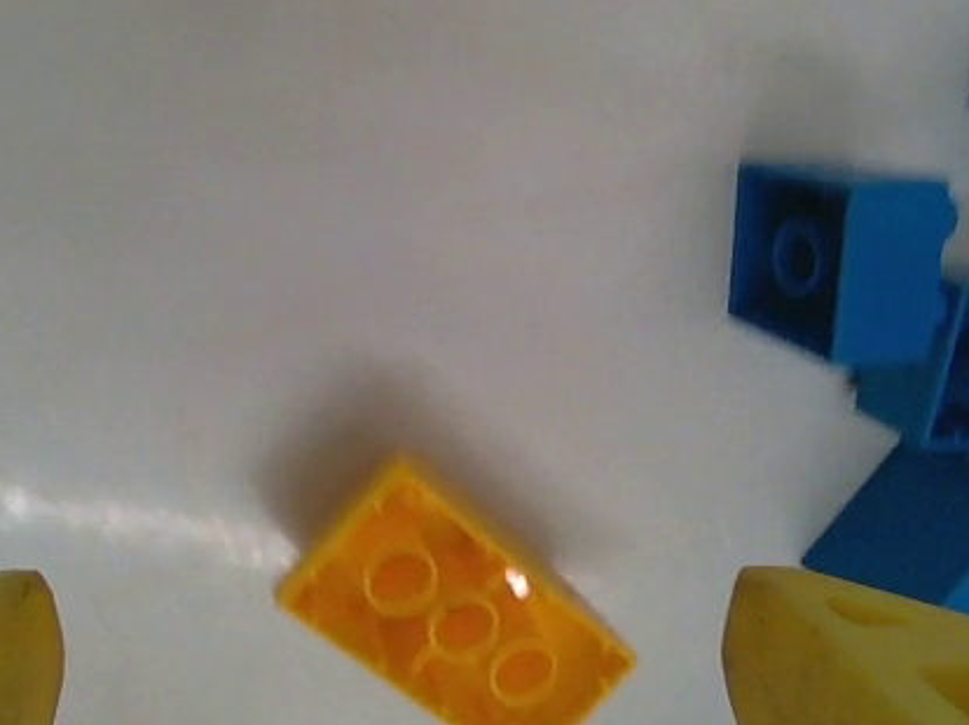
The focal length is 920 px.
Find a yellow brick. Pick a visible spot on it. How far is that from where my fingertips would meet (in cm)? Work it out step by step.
Where the fingertips would meet: pixel (391, 616), depth ≈ 9.4 cm
Yellow brick: pixel (455, 646), depth ≈ 16.4 cm
Forward = object depth - fingertip depth = 16.4 - 9.4 = 7.0 cm
Right of the fingertips ≈ 1.3 cm
Down from the fingertips ≈ 3.2 cm
Distance = √(forward² + right² + down²) = √(7.0² + 1.3² + 3.2²) = 7.8 cm
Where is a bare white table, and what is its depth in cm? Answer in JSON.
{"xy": [94, 66], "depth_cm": 14.8}
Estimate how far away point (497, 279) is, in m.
0.171
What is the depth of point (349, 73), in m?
0.157
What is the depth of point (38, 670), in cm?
9.0
